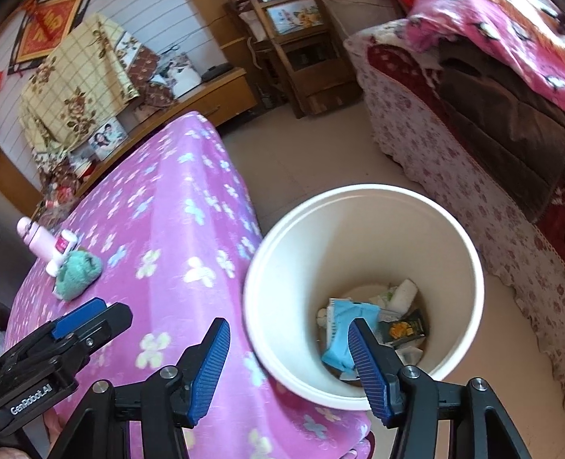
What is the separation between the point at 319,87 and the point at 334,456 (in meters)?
1.398

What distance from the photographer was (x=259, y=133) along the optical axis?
1.371 m

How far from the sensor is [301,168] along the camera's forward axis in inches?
39.67

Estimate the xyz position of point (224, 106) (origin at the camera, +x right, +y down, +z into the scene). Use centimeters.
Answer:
(-33.2, -72.7, 128.7)

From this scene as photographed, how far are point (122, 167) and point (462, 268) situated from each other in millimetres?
845

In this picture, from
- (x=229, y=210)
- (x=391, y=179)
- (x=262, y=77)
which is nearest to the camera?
(x=229, y=210)

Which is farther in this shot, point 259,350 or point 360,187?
point 360,187

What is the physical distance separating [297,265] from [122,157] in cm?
148.7

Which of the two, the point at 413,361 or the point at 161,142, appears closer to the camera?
the point at 413,361

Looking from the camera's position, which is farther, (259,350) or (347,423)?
(347,423)

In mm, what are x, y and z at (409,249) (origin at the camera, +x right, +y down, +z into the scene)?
(190, 26, 334)

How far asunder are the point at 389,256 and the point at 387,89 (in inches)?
18.80

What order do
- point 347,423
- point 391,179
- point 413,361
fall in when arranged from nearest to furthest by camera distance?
1. point 347,423
2. point 413,361
3. point 391,179

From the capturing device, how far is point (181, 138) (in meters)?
0.495

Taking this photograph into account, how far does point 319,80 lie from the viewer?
112.1 cm

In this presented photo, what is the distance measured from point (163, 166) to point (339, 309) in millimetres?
419

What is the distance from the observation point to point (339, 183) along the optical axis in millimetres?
868

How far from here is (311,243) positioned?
36.1 centimetres

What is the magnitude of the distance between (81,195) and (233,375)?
1.660 meters

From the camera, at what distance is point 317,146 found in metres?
1.072

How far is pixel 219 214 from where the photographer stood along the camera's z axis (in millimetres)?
372

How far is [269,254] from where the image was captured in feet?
1.014

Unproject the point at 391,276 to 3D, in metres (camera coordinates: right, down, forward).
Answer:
(0.201, 0.082, 0.419)
